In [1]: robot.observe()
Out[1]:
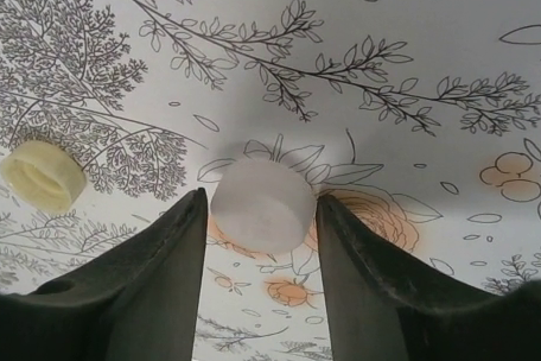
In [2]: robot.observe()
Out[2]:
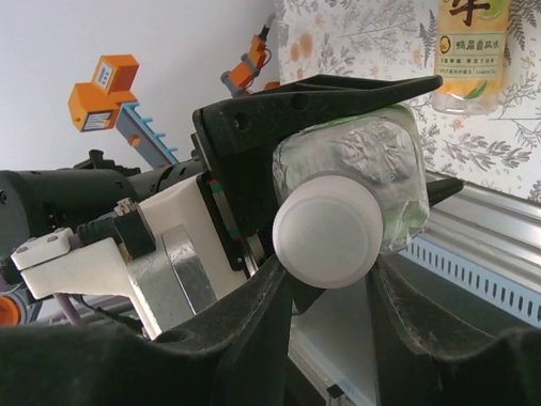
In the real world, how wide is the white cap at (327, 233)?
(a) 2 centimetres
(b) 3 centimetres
(b) 3 centimetres

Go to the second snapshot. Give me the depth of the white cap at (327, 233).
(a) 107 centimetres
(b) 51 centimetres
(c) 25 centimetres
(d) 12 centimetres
(d) 12 centimetres

